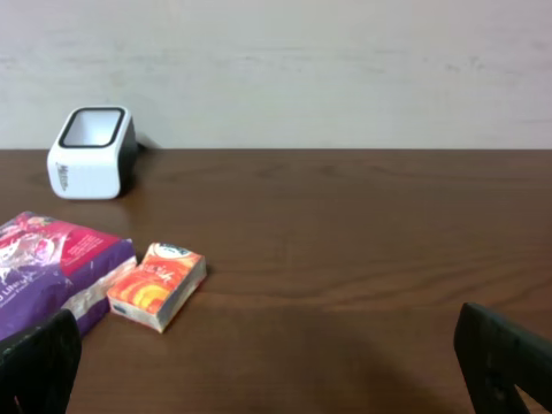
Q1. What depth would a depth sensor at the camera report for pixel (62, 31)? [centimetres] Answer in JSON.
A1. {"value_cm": 50.1}

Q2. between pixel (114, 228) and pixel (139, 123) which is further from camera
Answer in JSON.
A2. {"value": "pixel (139, 123)"}

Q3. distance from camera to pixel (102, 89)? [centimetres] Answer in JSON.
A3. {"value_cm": 54.4}

